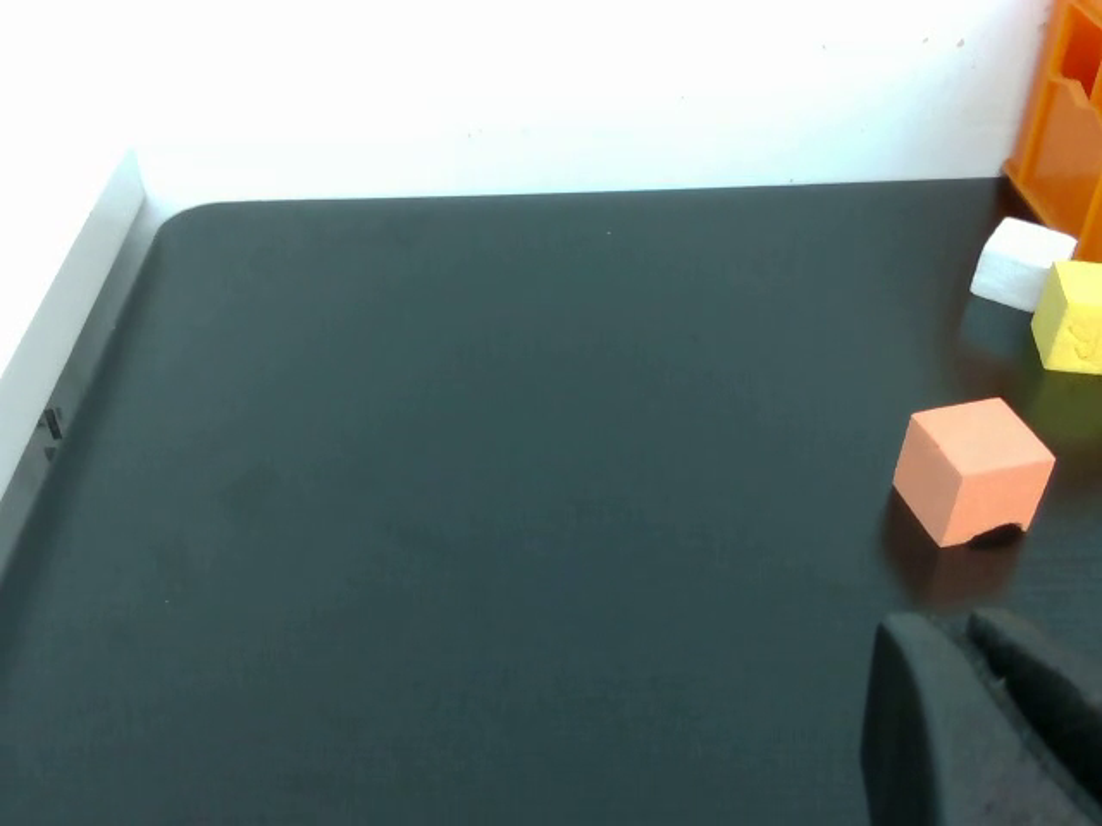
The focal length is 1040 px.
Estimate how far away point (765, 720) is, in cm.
33.8
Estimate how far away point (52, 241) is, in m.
0.532
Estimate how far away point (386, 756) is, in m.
0.331
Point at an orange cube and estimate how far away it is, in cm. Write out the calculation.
Location: (973, 470)
Opposite edges: (893, 489), (1049, 451)
Size in pixels = √((1049 − 893)² + (489 − 451)²) = 161 px
Physical size ≈ 6.0 cm
Distance from the camera = focal length × physical size ÷ size in pixels = 1040 × 6.0 ÷ 161 = 38.8 cm
